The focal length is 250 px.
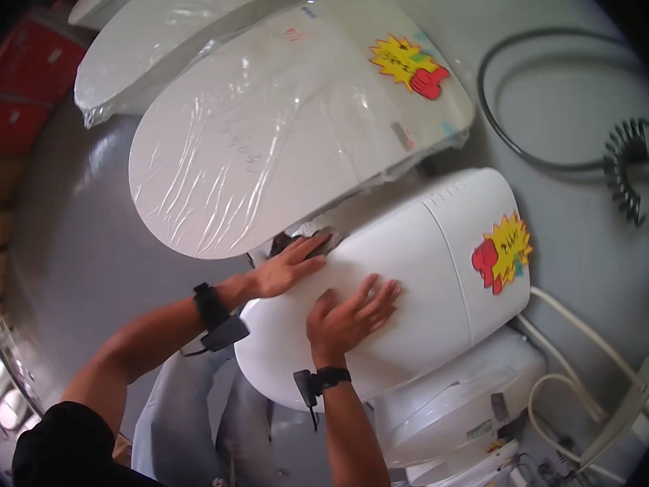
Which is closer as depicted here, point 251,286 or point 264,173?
point 251,286

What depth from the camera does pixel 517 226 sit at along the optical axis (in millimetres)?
403

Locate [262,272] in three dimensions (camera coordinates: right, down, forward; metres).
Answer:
(-0.093, 0.042, 0.365)

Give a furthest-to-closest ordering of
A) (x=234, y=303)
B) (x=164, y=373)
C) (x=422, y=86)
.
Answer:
(x=164, y=373) > (x=422, y=86) > (x=234, y=303)

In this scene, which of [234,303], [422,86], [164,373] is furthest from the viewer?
[164,373]

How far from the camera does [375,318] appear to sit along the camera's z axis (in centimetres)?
41.0

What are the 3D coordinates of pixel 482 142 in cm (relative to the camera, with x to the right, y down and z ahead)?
(35.8, -23.4, 45.0)

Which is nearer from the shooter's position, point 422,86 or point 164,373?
point 422,86

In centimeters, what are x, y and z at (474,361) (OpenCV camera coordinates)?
(44.3, 33.3, 57.3)

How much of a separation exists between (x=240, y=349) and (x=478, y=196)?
1.859ft

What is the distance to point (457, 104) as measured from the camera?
1.309 feet

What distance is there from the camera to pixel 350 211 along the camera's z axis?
80.1cm

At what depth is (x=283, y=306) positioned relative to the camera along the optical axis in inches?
17.80

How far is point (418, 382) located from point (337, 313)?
0.52 metres

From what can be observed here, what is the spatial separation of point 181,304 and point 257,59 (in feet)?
1.44

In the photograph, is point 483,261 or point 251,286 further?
point 483,261

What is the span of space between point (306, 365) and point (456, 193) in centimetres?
45.4

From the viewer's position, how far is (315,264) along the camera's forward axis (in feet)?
1.25

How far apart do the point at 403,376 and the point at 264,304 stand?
0.35 m

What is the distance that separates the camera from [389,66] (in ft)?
1.24

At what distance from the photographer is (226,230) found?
42.7 cm

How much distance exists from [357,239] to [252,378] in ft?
1.24

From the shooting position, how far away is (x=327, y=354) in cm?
40.4
